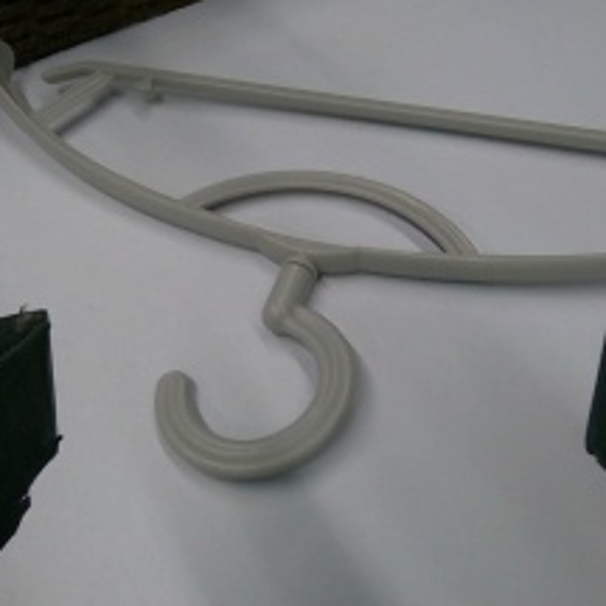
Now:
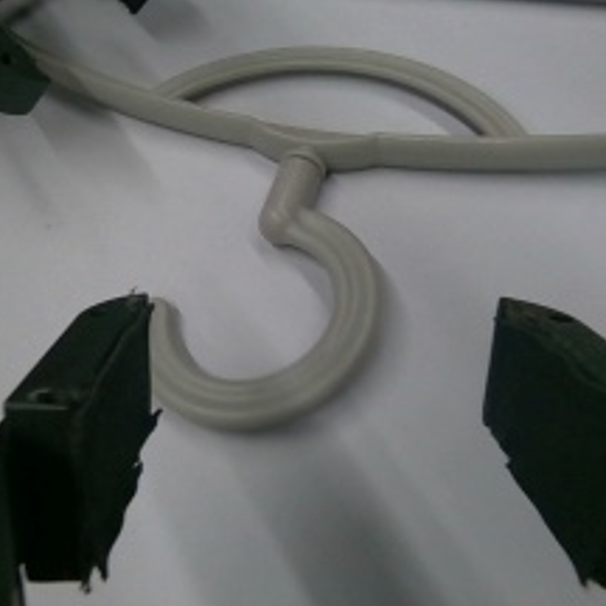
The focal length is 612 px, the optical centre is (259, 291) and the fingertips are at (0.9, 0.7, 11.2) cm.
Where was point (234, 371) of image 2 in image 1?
[237, 433]
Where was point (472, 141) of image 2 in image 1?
[437, 256]
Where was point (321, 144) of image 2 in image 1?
[314, 253]
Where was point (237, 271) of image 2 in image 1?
[243, 353]
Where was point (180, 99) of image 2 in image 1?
[202, 209]
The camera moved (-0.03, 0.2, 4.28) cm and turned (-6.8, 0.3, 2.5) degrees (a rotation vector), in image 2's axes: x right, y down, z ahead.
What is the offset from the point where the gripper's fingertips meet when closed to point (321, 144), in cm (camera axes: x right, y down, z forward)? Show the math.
In image 1: (314, 253)
Lens distortion: small
Corrected for the turn = (314, 253) rotated by (6.8, -0.3, -2.5) degrees = (308, 177)
Shift in y = 177 - 144 = 33 px
Pixels from centre = 177 - 291 = -114 px
Depth = (focal length * move down - pixels from centre * move ahead) / shift = (612 * 0.2 - (-114) * 4.28) / 33 = (122.4 - (-487.92)) / 33 = 610.32 / 33 = 18.5 cm
Right of the camera = (x - centre x) * depth / focal length = (321 - 259) * 18.5 / 612 = 1.9 cm
Down from the camera = (y - centre y) * depth / focal length = (144 - 291) * 18.5 / 612 = -4.4 cm
From the fingertips = (right, down, depth) - fingertips = (1.9, -4.4, 18.5) - (0.9, 0.7, 11.2) = (1.0, -5.1, 7.3) cm
Would the fingertips close on that exact spot? no
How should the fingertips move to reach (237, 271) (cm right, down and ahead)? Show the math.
In image 1: (243, 353)
Lens distortion: small
Corrected for the turn = (243, 353) rotated by (6.8, -0.3, -2.5) degrees = (241, 281)
Shift in y = 281 - 271 = 10 px
Pixels from centre = 281 - 291 = -10 px
Depth = (focal length * move down - pixels from centre * move ahead) / shift = (612 * 0.2 - (-10) * 4.28) / 10 = (122.4 - (-42.8)) / 10 = 165.2 / 10 = 16.5 cm
Right of the camera = (x - centre x) * depth / focal length = (237 - 259) * 16.5 / 612 = -0.6 cm
Down from the camera = (y - centre y) * depth / focal length = (271 - 291) * 16.5 / 612 = -0.5 cm
From the fingertips = (right, down, depth) - fingertips = (-0.6, -0.5, 16.5) - (0.9, 0.7, 11.2) = (-1.5, -1.2, 5.3) cm
Would the fingertips close on that exact spot? no
